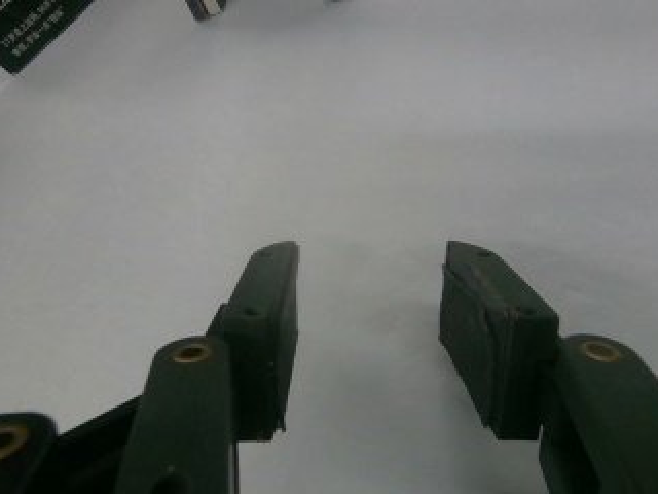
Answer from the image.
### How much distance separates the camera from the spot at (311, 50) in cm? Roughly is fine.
20

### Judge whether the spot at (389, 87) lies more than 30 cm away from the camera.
No

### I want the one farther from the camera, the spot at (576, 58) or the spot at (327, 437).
spot at (576, 58)

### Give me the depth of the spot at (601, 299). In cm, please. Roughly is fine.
11

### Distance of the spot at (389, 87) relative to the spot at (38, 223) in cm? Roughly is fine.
17

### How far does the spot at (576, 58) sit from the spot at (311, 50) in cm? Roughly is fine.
11

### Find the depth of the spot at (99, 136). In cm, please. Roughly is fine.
22

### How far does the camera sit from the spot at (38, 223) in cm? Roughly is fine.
20

